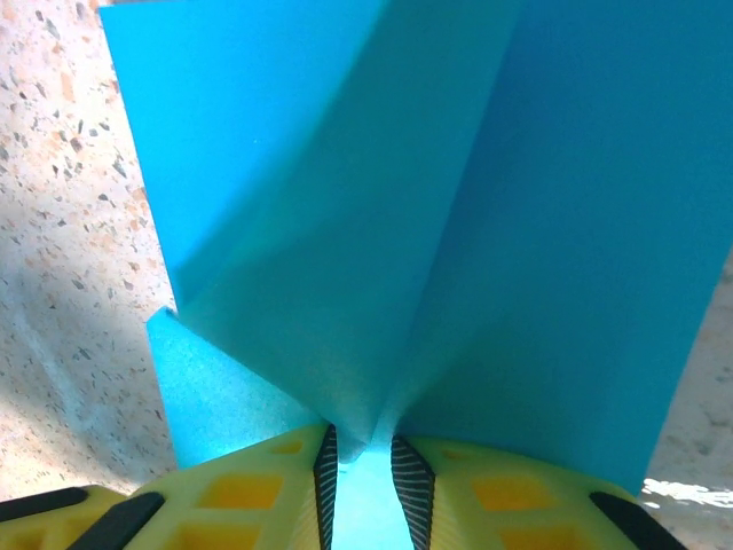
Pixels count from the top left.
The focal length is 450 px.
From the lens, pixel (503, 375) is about 0.07 m away.
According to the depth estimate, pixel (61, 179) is 0.10 m from the camera.
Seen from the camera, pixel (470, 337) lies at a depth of 0.07 m.
